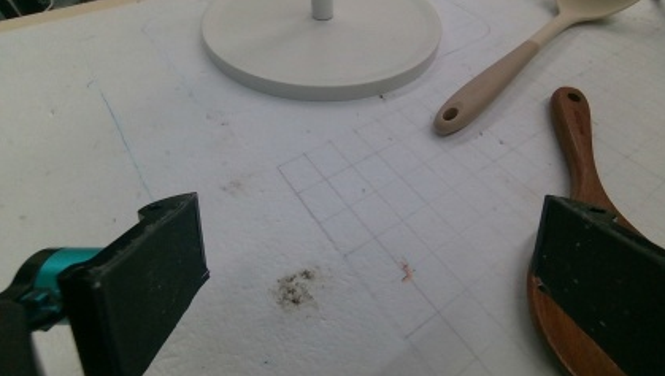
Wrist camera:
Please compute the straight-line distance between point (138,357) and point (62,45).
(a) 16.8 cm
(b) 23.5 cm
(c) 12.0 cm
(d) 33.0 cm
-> d
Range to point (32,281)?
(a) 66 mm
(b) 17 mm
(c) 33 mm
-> a
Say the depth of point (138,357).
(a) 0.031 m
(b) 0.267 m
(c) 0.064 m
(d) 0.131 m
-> c
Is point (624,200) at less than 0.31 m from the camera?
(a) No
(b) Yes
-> b
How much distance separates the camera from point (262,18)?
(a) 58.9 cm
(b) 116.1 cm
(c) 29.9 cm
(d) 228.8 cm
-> c
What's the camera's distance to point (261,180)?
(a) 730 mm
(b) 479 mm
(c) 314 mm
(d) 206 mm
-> d
